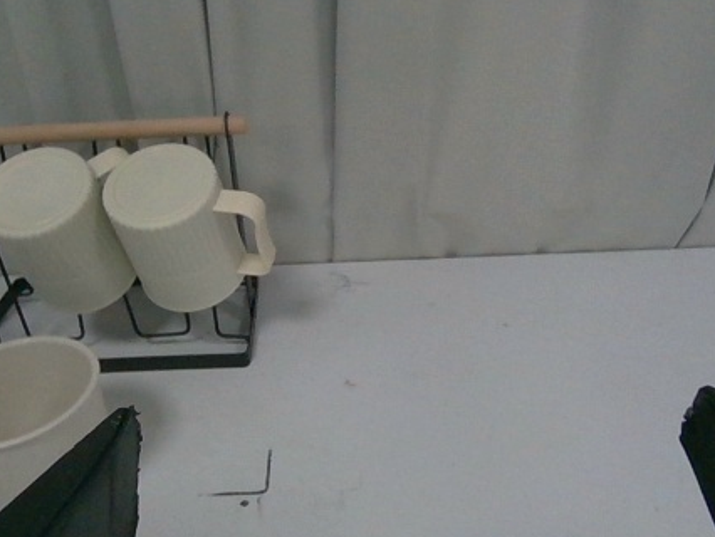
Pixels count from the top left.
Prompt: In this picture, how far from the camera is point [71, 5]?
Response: 48.5cm

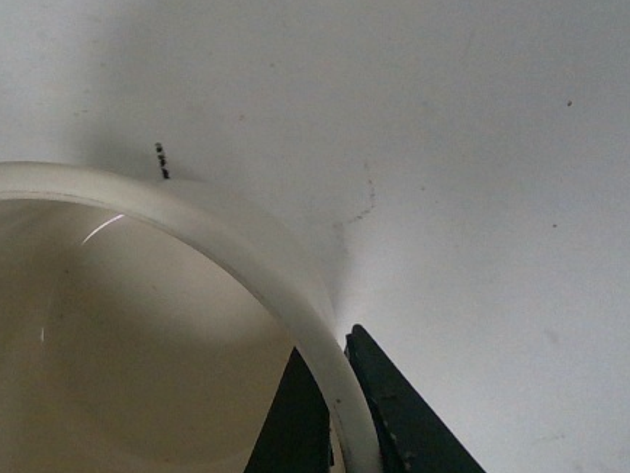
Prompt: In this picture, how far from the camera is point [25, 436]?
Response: 13.6cm

